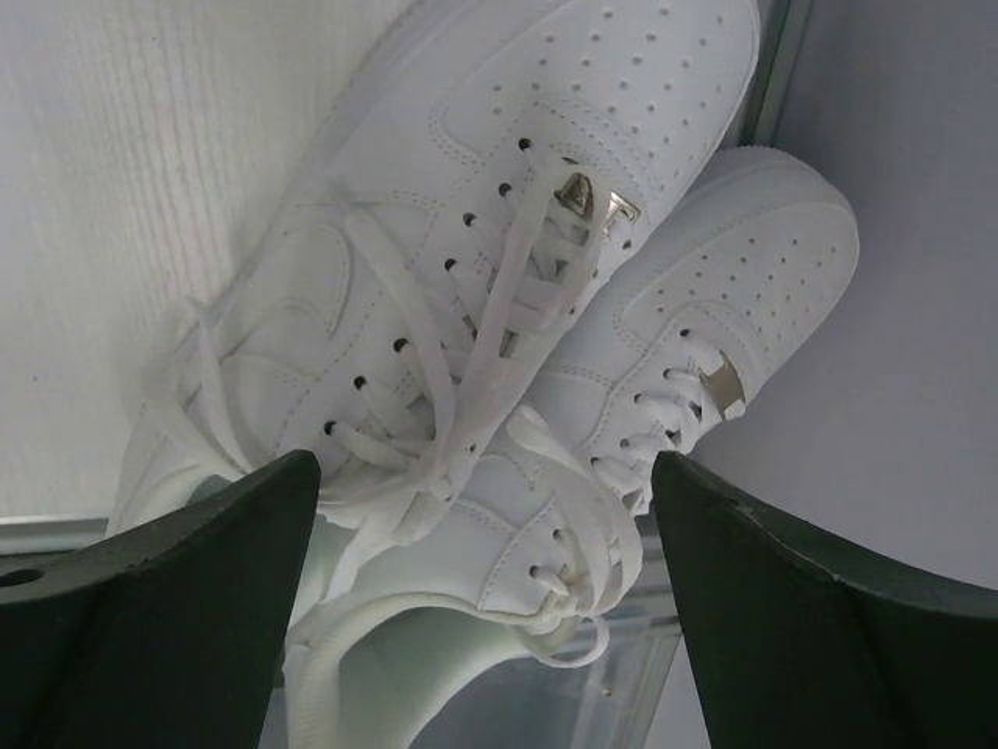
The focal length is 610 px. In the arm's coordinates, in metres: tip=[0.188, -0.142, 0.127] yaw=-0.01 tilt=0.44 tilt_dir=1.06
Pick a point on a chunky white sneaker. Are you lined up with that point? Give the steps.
Chunky white sneaker: at (510, 144)
Going straight down, the gripper lands at: (479, 450)
Offset right in the picture ≈ 0.018 m
Offset up in the picture ≈ 0.066 m
Picture right, in the arm's axes = (cos(yaw), sin(yaw)) = (cos(-0.01), sin(-0.01)) = (1.000, -0.010)
Picture up, in the arm's axes = (-sin(yaw), cos(yaw)) = (0.010, 1.000)
Move = offset right * picture right + offset up * picture up = 0.018 * (1.000, -0.010) + 0.066 * (0.010, 1.000) = (0.019, 0.066) m
Target = tip + move = (0.188, -0.142) + (0.019, 0.066) = (0.207, -0.076) m
Length of the move = sqrt(0.019^2 + 0.066^2) = 0.069 m
Lined up (within 0.02 m)? 0.069 >= 0.02, so no
